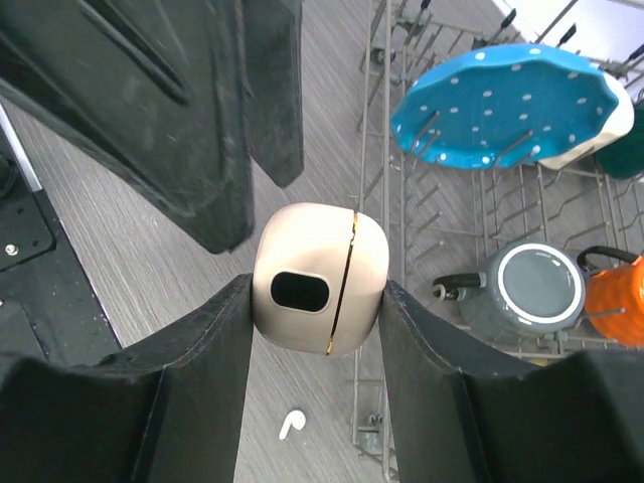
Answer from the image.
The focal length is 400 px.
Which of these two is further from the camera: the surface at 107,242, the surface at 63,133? The surface at 107,242
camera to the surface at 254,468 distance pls 14.7 in
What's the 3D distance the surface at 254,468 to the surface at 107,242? 10.7 in
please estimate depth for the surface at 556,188 20.3 in
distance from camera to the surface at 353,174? 19.2 in
